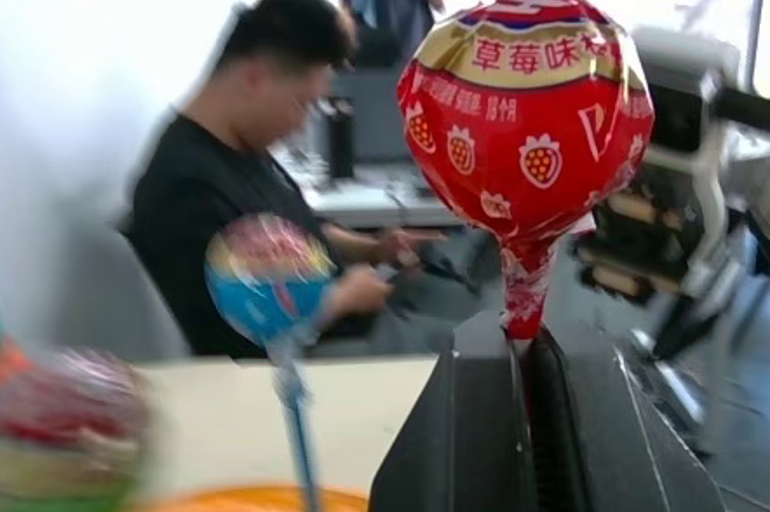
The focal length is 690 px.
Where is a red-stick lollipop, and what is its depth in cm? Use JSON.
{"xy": [525, 133], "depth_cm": 8.2}
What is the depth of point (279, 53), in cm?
98.4
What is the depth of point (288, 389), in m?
0.186
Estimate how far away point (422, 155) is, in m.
0.090
